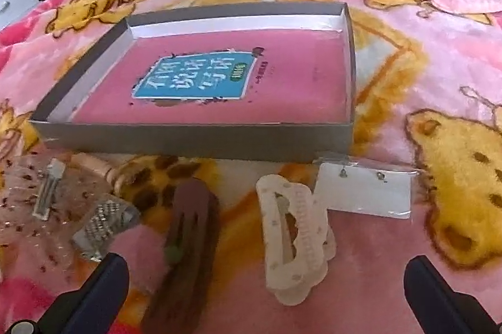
[request] If the photo is rotated 90 degrees clockwise, which ends up farther left: the white earring card located at (367, 191) or the brown hair clip located at (184, 266)?
[reply] the brown hair clip
[request] Setting something down next to the silver barrette but not between the white earring card located at (367, 191) and the silver barrette, which side of the silver barrette should it go, left or right?
[reply] left
[request] If I flick the glittery clip located at (106, 227) sideways toward whichever left-or-right border of the image is closest, does it go left or right?
[reply] left
[request] To stop the white earring card located at (367, 191) from being pushed sideways into the brown hair clip located at (184, 266), which side of the white earring card located at (367, 191) should a stopper go on, right or left, as the camera sees it?
[reply] left
[request] Would pulling the silver barrette toward the brown hair clip located at (184, 266) mean dragging it to the right in the image?
[reply] yes
